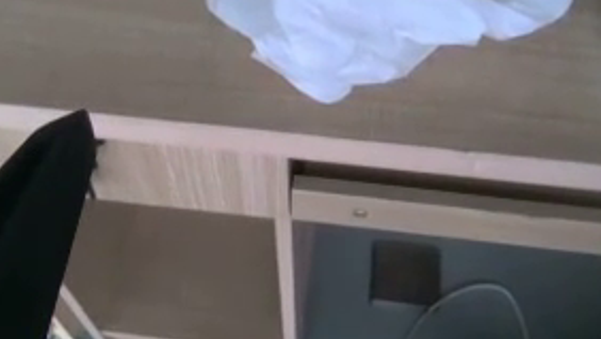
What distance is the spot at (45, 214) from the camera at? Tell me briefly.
I'd say 11.0 centimetres.

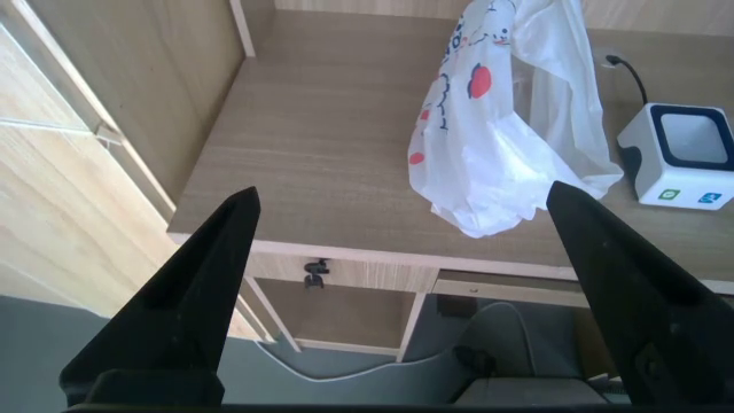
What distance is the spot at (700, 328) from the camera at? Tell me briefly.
I'd say 7.1 centimetres.

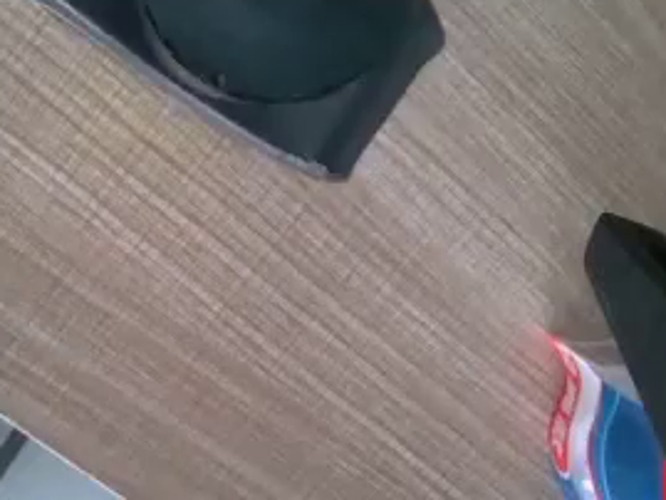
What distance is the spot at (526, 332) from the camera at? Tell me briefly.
I'd say 26.3 centimetres.

